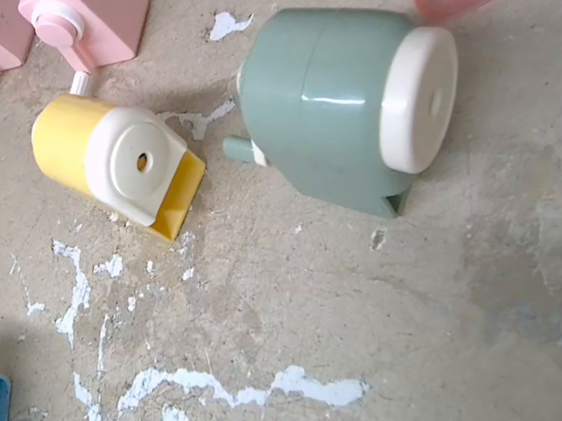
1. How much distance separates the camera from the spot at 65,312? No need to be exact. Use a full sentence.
The spot at 65,312 appears at a camera distance of 31 centimeters.
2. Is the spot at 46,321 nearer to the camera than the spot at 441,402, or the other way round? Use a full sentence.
In the depth comparison of the spot at 441,402 and the spot at 46,321, the closer one is the spot at 441,402.
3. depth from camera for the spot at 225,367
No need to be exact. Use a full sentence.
The camera sees the spot at 225,367 at a depth of 26 centimeters.
